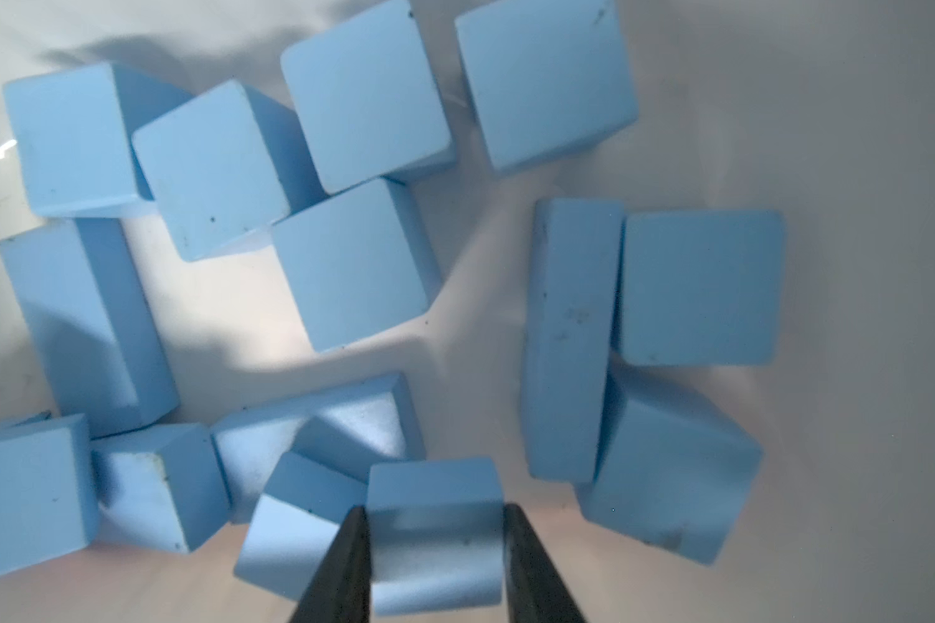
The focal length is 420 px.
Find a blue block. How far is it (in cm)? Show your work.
Location: (542, 41)
Endpoints: (470, 92), (624, 45)
Apparent size = √((624 − 470)² + (92 − 45)²) = 161 px
Actual size ≈ 3.1 cm
Depth = focal length × actual size ÷ apparent size = 420 × 3.1 ÷ 161 = 8.1 cm
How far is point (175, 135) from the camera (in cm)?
9.7
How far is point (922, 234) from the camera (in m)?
0.105
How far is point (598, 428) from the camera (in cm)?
9.6
